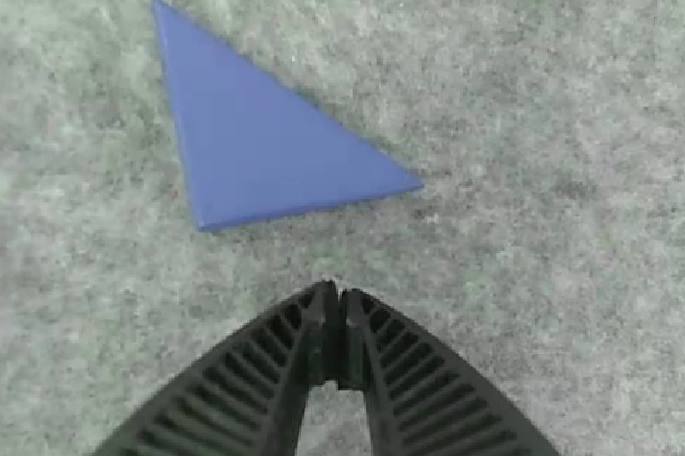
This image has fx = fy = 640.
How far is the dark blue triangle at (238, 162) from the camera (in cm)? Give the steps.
True size ≈ 3.3 cm
Endpoints: (196, 224), (289, 89)
Size in pixels = √((289 − 196)² + (224 − 89)²) = 164 px
Distance from the camera = focal length × true size ÷ size in pixels = 640 × 3.3 ÷ 164 = 12.9 cm
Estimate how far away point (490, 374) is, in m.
0.143
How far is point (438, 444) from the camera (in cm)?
9.0
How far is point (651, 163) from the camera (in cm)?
15.3
